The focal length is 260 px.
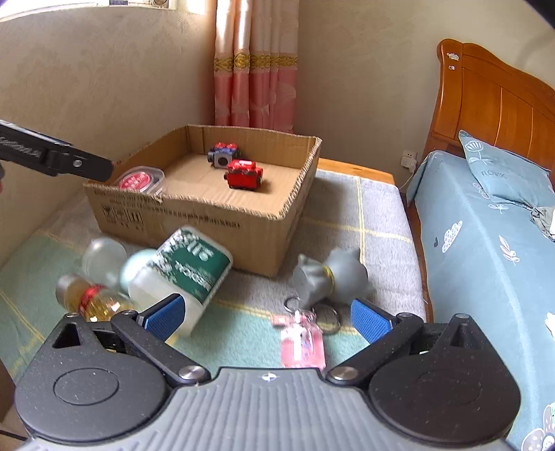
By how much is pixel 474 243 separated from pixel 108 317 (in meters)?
0.809

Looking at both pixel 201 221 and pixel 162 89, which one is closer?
pixel 201 221

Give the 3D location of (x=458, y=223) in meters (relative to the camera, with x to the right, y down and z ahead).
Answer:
(0.620, -0.047, 0.674)

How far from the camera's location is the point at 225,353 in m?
0.199

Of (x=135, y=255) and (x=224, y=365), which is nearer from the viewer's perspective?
(x=224, y=365)

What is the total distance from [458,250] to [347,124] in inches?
36.30

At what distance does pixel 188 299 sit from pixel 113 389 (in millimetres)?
152

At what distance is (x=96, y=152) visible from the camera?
41.5cm

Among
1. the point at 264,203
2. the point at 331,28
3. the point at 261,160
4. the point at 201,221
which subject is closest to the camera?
the point at 201,221

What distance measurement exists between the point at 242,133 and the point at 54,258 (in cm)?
36.1

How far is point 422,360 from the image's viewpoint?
0.055 metres

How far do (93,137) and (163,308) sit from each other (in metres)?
0.468

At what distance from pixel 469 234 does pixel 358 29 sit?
1.100m

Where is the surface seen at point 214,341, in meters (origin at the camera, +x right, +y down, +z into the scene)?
(-0.046, 0.089, 0.207)

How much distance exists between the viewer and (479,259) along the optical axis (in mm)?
519

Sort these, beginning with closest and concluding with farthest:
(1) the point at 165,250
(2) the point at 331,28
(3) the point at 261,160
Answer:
1. (1) the point at 165,250
2. (3) the point at 261,160
3. (2) the point at 331,28

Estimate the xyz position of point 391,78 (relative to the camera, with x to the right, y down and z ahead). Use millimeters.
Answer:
(633, -820, 1036)

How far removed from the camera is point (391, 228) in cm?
33.8

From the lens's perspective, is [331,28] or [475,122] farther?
[331,28]

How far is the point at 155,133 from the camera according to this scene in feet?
1.892

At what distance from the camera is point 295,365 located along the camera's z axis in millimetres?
173

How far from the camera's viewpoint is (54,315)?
200mm

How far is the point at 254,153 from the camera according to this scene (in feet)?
1.442
